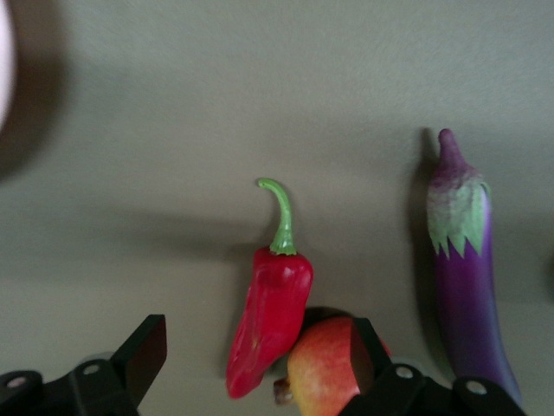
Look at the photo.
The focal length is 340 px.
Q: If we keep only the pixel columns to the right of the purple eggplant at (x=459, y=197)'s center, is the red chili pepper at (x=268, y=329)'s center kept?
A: No.
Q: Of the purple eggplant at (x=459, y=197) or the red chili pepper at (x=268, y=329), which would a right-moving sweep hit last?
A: The purple eggplant.
